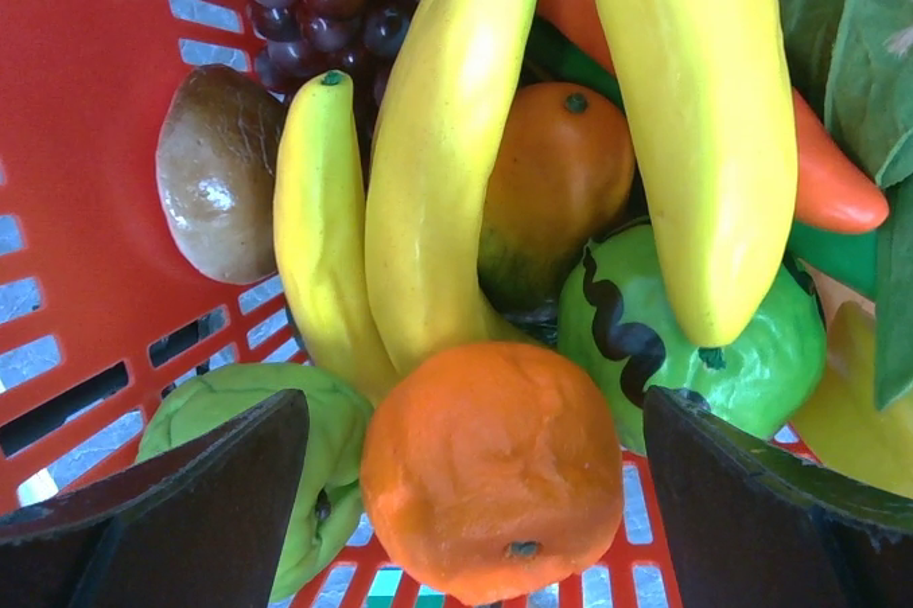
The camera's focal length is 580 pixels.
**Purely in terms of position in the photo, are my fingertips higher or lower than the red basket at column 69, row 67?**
lower

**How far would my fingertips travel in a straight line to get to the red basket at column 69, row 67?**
13.8 cm

